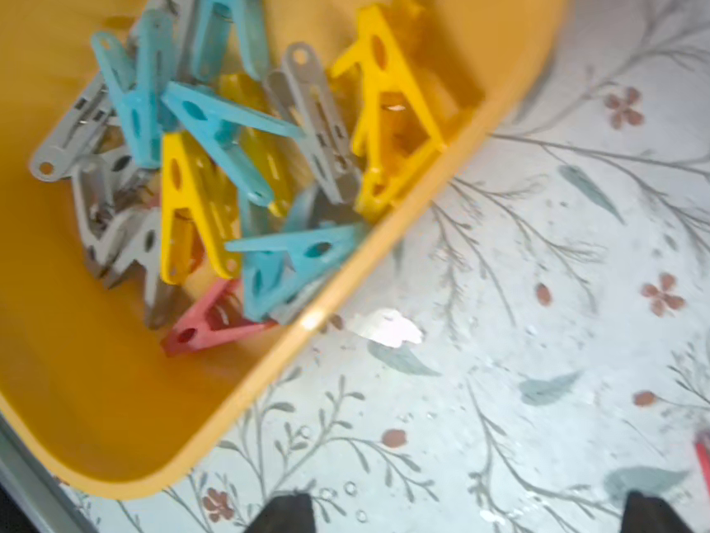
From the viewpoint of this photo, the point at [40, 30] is 0.233 m away.
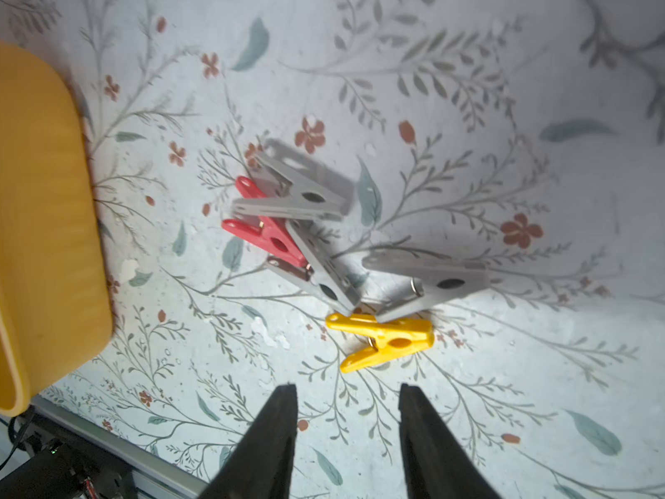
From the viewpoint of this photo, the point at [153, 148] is 0.185 m away.
